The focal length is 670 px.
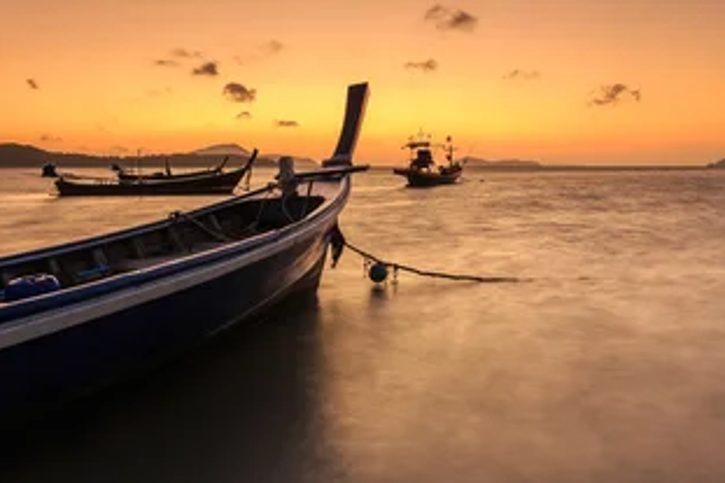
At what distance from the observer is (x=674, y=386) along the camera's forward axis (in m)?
9.82

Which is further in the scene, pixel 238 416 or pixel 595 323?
pixel 595 323

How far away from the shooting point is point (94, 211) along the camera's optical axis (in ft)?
185

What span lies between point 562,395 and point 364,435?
3.15 m

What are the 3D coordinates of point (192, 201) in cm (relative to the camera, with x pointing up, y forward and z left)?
(432, 7276, 1890)

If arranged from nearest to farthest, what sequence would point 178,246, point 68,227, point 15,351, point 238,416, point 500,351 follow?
1. point 15,351
2. point 238,416
3. point 500,351
4. point 178,246
5. point 68,227

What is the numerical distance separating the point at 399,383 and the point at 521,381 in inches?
71.3

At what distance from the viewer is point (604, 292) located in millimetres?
17492

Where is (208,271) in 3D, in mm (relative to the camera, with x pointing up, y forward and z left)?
(-409, 8747, 2053)

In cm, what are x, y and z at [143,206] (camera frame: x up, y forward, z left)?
(329, 6248, 2098)

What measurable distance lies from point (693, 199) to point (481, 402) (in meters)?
74.5

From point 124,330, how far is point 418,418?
3.76 m

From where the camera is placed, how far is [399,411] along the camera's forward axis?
874 cm

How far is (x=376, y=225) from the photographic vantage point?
4098 cm

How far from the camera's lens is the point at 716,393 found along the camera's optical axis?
9.54m

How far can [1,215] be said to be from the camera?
51.0m

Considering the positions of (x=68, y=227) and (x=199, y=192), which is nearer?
(x=68, y=227)

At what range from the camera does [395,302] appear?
627 inches

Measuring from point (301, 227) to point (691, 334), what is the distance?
24.9ft

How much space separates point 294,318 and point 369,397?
501cm

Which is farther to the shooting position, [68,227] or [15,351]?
[68,227]

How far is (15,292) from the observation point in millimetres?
6754

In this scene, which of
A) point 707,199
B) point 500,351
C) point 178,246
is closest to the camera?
point 500,351
